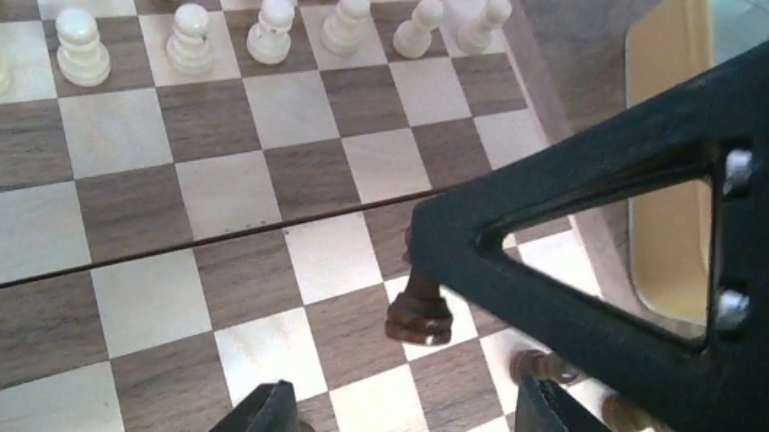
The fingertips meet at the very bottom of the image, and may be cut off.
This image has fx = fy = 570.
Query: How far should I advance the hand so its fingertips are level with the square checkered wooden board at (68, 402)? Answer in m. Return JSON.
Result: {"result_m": 0.052}
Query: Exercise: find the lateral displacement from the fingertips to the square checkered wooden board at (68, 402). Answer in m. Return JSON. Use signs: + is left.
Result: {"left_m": 0.098}
